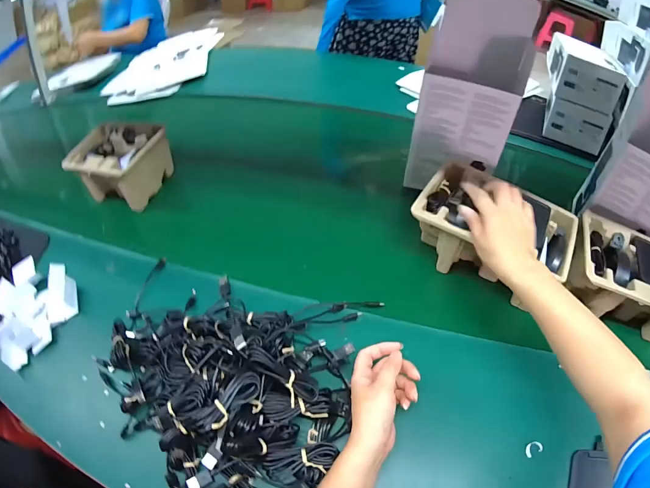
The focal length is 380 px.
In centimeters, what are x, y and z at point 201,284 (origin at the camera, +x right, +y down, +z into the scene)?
(-18.9, 5.5, 54.3)

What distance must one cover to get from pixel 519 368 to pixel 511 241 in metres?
0.170

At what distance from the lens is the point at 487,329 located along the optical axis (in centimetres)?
44.8

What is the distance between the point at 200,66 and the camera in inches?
40.90

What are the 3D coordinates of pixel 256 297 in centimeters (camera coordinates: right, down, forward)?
(-9.6, 7.0, 51.1)

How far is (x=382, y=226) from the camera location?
596 mm

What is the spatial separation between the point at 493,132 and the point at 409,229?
0.208 metres

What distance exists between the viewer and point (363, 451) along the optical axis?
1.055 ft

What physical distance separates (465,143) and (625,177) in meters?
0.274

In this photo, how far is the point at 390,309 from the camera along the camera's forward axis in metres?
0.495

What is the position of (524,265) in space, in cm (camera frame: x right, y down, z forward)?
(21.5, 2.1, 36.6)

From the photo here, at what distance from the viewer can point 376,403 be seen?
0.343 meters

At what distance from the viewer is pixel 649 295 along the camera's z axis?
1.239 feet

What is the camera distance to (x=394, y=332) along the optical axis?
474mm

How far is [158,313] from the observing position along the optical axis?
0.500m
